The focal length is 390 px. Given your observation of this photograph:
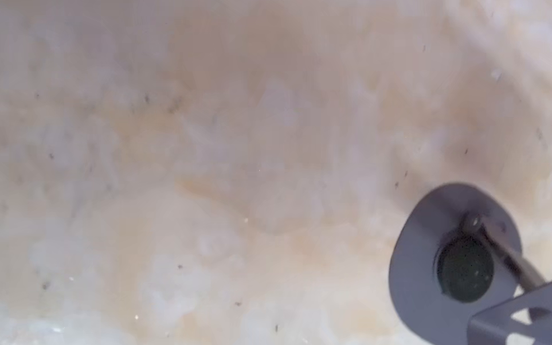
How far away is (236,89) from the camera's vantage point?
180 millimetres

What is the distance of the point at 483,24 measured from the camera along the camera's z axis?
20.3cm

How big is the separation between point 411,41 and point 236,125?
0.098 meters

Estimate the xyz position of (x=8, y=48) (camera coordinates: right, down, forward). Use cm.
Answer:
(-9.4, -4.1, 16.7)

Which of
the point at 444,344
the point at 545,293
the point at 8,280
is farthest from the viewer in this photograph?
the point at 444,344

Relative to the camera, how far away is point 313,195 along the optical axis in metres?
0.184

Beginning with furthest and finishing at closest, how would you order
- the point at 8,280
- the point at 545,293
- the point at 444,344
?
the point at 444,344
the point at 8,280
the point at 545,293

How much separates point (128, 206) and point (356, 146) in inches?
4.06

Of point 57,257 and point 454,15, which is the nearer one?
point 57,257

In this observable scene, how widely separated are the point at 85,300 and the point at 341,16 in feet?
0.523

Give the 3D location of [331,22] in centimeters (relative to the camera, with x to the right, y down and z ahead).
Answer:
(2.8, -6.6, 18.8)

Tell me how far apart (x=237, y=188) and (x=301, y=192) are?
0.095ft

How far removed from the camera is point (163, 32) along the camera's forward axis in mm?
176

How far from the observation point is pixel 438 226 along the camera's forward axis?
0.636 feet

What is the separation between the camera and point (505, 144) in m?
0.203

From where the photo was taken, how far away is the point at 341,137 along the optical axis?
0.187m

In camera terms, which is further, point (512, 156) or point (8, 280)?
point (512, 156)

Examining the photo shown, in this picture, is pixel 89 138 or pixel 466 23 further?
pixel 466 23

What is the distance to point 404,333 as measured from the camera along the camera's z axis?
189 millimetres

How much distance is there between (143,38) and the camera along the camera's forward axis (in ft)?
0.572

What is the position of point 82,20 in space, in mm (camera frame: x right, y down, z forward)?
(-71, -53, 171)

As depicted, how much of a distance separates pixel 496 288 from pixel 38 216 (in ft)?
0.725

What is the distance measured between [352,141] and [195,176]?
7.4 cm
